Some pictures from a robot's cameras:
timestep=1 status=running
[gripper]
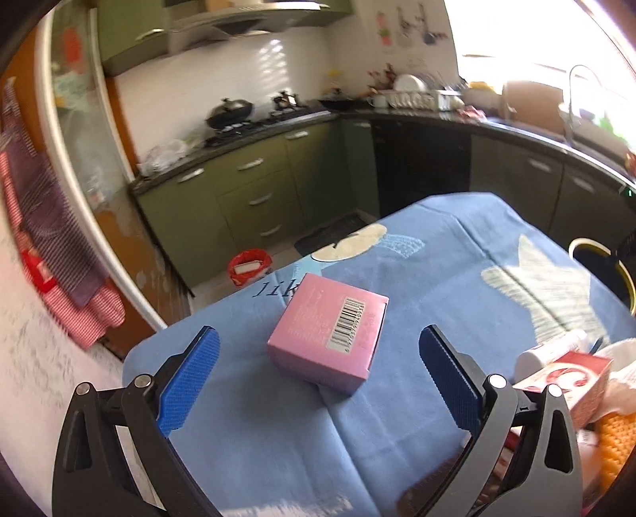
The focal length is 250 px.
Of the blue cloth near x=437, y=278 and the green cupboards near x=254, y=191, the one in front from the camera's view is the blue cloth.
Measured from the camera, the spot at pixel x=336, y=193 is 163 centimeters away.
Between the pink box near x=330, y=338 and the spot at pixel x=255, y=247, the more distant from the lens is the spot at pixel x=255, y=247.
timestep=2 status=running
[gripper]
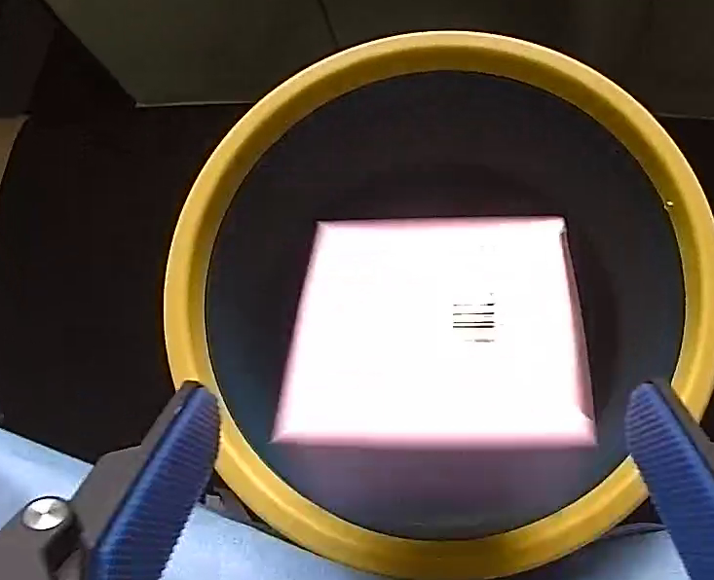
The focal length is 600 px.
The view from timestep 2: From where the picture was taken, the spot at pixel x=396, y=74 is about 28 centimeters away.
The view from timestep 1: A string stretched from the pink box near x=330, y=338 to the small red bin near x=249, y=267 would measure 111 centimeters.
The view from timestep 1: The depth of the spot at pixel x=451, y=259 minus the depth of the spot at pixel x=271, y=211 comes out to -115 centimeters.
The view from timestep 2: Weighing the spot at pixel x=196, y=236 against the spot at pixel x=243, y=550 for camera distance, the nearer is the spot at pixel x=243, y=550.
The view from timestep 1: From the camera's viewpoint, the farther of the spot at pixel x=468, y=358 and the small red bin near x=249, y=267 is the small red bin near x=249, y=267.
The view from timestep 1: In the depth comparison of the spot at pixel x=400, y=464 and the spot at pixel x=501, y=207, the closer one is the spot at pixel x=400, y=464.
